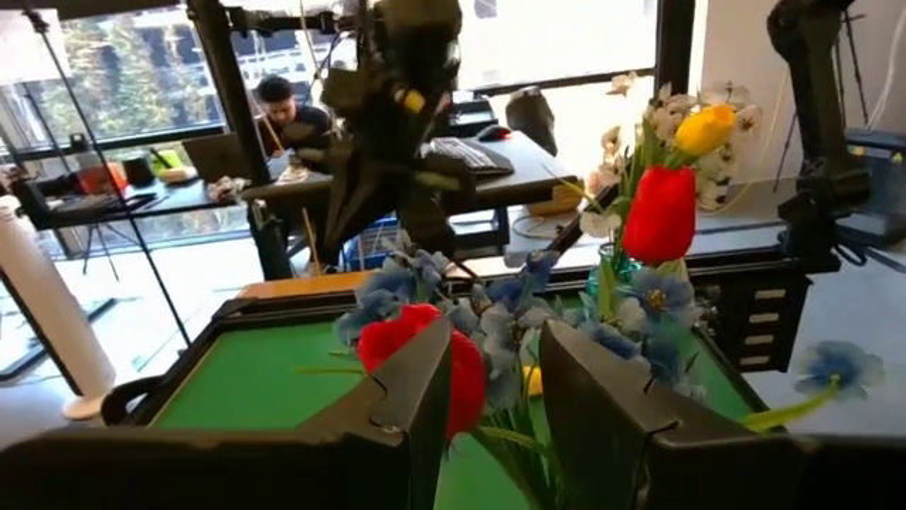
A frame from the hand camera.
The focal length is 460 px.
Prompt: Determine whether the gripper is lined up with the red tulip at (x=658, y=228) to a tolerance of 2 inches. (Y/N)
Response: N

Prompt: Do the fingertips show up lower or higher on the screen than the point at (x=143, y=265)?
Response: lower

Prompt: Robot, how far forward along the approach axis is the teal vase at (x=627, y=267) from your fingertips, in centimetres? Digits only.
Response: 12.9

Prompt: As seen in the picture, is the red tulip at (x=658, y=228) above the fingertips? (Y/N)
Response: Y

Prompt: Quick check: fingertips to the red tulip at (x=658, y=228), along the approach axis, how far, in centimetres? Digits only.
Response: 11.2

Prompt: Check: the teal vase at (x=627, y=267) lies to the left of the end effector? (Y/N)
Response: N

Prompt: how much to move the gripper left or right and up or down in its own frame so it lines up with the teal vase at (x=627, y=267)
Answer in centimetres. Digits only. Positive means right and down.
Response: [7.9, 3.1]

